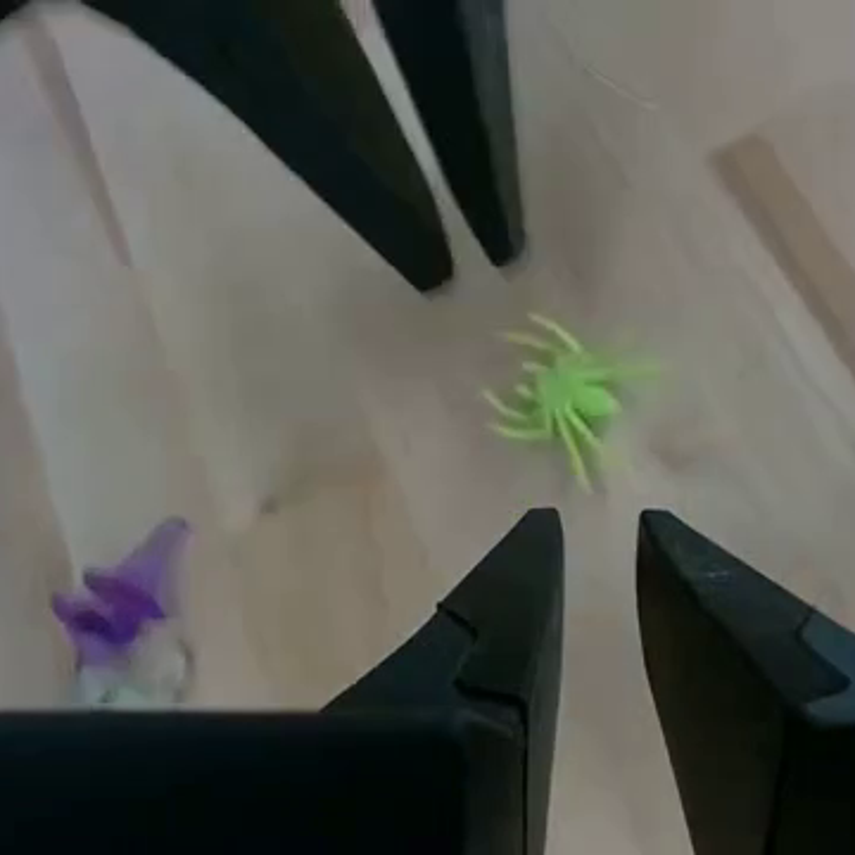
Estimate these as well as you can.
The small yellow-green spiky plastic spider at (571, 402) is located 0.05 metres from the end effector's fingertips.
